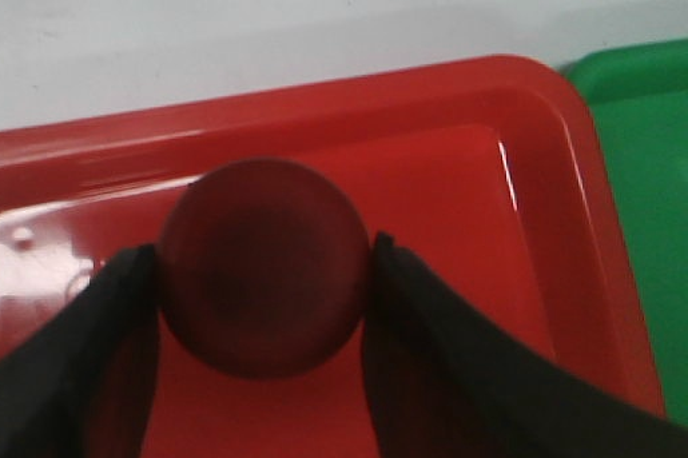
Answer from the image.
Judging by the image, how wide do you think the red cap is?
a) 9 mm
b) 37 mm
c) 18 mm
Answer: b
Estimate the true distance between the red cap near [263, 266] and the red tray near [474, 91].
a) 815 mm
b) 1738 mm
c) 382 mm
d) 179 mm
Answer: d
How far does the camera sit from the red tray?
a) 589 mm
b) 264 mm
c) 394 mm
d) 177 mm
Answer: b
